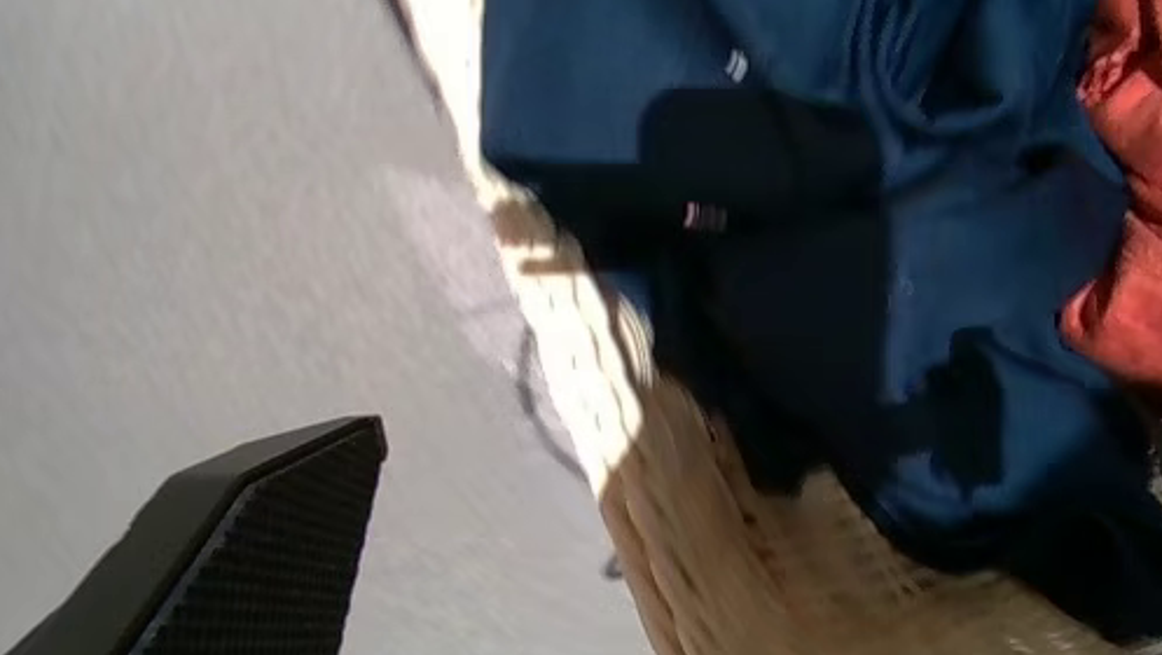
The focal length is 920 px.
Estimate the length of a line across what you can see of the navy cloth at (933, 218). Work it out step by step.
Physical span ≈ 12.8 cm
Edges: (601, 269), (1123, 190)
Apparent span = sqrt((1123 - 601)^2 + (269 - 190)^2) = 528 px
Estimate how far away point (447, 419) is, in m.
0.638
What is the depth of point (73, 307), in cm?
66.0
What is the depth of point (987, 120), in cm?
19.7
